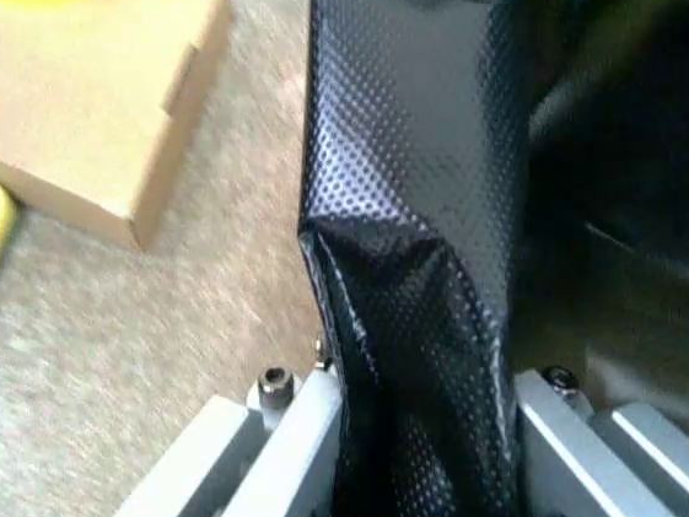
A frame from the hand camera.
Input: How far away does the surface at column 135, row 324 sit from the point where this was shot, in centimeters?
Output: The depth is 29.6 cm.
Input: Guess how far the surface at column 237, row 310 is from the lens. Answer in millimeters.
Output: Depth: 320 mm.
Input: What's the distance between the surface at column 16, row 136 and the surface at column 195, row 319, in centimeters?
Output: Roughly 14.0 cm in a straight line.
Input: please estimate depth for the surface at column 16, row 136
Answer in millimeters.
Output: 252 mm, roughly.
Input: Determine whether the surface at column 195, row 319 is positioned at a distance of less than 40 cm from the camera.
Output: Yes
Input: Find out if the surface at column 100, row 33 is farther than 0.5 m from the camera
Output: No
